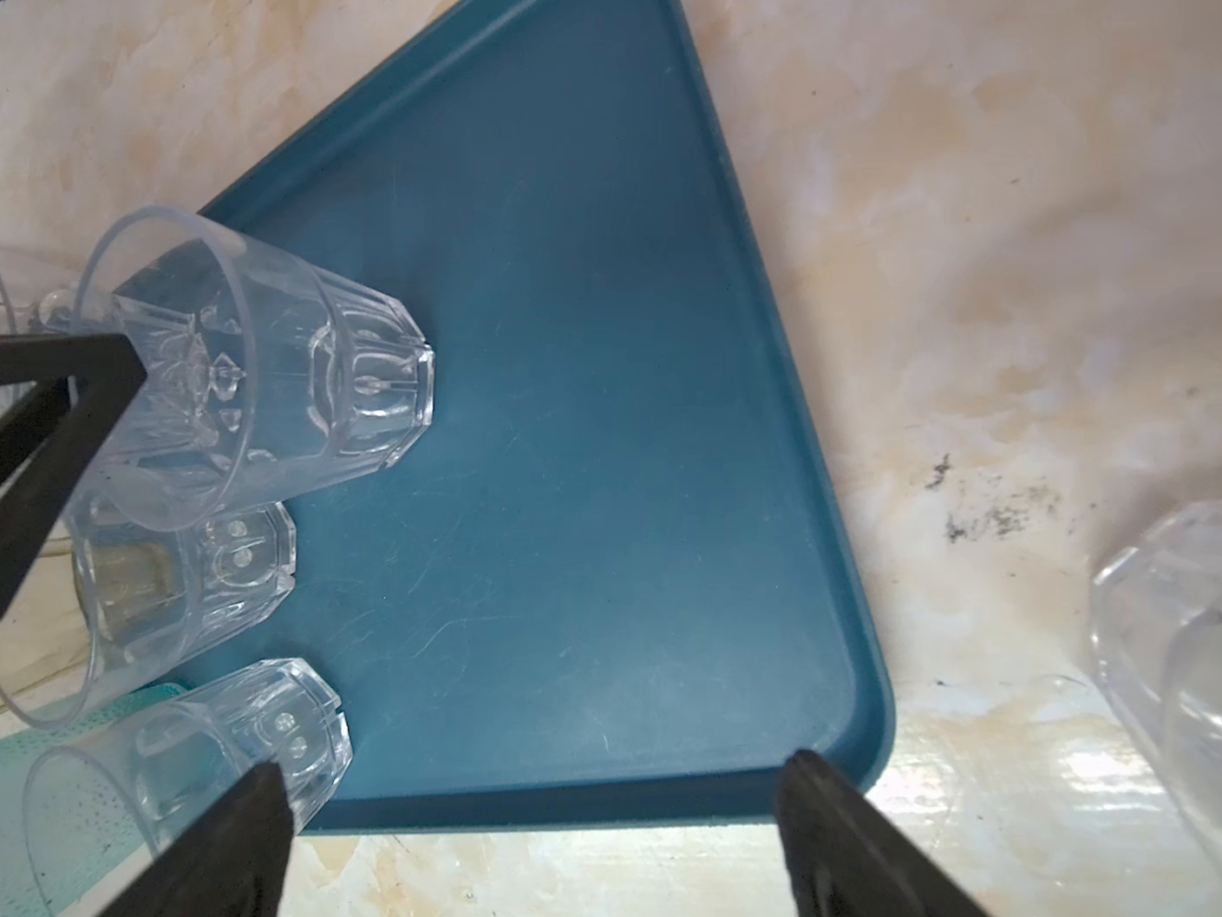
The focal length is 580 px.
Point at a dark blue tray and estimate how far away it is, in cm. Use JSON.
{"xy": [577, 612], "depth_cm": 21.4}
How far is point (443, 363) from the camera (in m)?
0.233
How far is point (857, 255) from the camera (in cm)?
17.1
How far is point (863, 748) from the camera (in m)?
0.172
